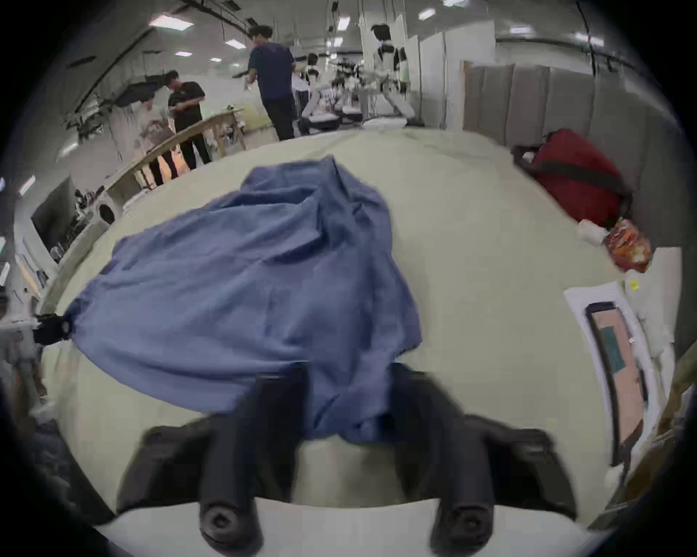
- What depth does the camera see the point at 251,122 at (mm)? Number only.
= 4891
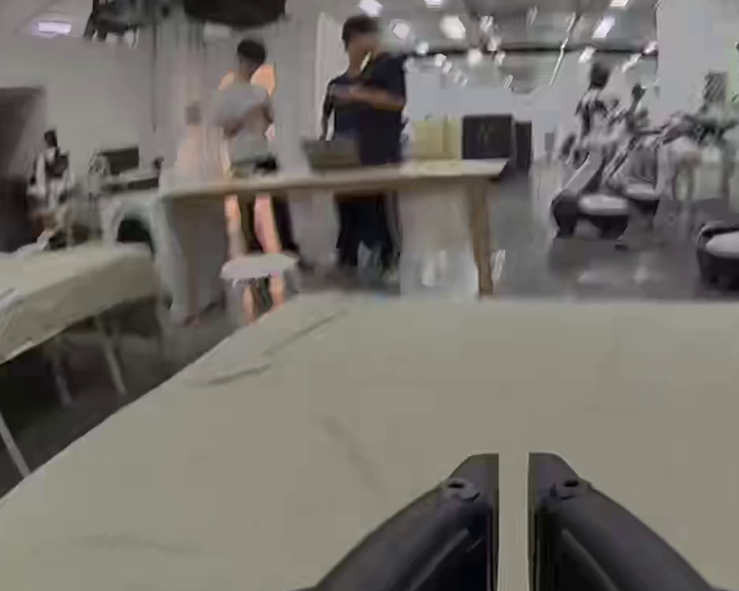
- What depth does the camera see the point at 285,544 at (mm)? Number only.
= 470
